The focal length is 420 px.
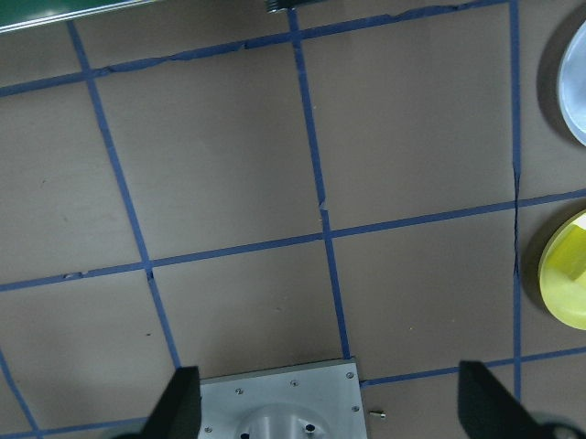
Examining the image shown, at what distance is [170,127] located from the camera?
0.468m

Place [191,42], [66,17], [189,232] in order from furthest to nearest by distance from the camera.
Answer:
[189,232] > [191,42] > [66,17]

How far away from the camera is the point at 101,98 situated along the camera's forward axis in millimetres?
456

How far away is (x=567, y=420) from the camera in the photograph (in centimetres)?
60.9

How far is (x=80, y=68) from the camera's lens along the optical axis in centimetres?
44.6

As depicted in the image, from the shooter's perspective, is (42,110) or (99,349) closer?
(42,110)

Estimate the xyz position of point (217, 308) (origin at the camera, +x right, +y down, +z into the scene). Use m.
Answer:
(-0.101, 0.115, 0.539)

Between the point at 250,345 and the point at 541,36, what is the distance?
0.494m

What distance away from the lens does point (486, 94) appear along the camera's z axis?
1.516ft

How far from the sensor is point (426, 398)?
59.2cm

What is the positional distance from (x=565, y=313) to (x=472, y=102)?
0.296 meters

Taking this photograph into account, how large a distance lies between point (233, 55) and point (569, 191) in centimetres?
41.8

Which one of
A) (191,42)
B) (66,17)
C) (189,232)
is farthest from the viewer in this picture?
(189,232)

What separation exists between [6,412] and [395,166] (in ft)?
2.037

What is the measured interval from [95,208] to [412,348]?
1.433ft

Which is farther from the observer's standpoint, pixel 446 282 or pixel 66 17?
pixel 446 282

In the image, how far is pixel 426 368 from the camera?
22.64 inches

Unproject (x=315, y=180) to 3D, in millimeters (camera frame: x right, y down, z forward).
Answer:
(22, -44, 490)

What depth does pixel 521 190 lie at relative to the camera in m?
0.498

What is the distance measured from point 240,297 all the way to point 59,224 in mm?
231

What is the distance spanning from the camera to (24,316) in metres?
0.537

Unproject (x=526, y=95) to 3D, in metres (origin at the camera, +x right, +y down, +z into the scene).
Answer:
(0.252, -0.135, 0.463)

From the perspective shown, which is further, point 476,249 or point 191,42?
point 476,249
